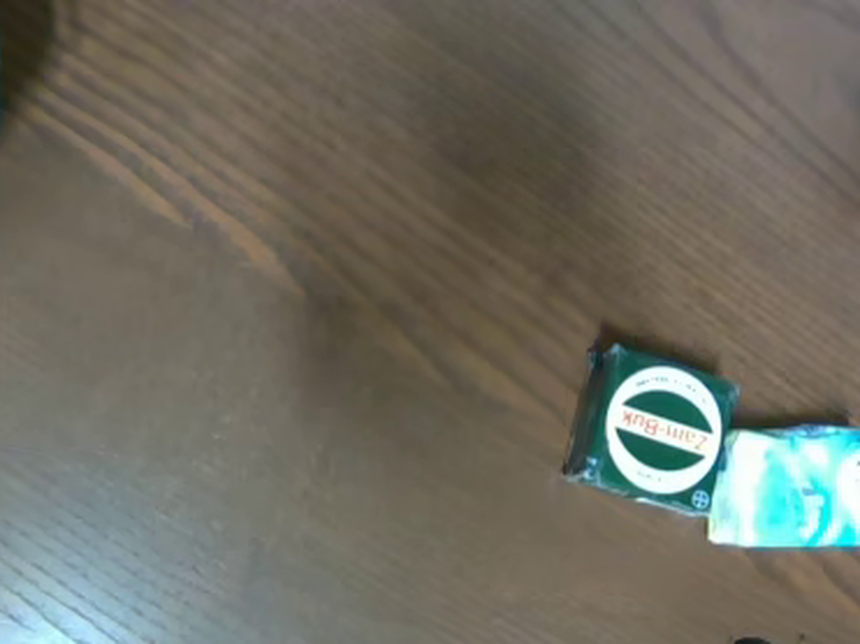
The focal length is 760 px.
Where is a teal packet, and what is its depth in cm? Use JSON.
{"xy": [796, 499], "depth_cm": 33.2}
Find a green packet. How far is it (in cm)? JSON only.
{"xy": [652, 420], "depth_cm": 33.1}
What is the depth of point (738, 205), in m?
0.377
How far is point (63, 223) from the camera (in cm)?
32.8
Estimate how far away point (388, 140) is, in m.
0.353
